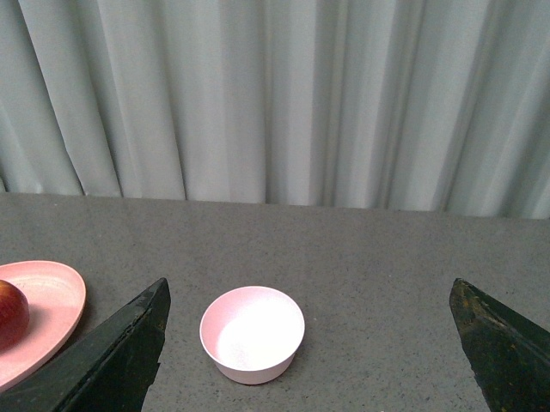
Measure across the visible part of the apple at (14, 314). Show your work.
Real span ≈ 7.0 cm
Edges: (14, 286), (14, 342)
Apparent span = 342 − 286 = 56 px
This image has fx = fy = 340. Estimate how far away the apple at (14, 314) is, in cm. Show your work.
Distance from the camera = focal length × real span / apparent span = 340 × 7.0 / 56 = 42.5 cm
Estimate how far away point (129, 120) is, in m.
0.64
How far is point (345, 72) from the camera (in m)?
0.62
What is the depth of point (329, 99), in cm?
64.2
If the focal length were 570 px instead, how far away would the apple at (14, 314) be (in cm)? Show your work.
Distance from the camera = focal length × real span / apparent span = 570 × 7.0 / 56 = 71.2 cm
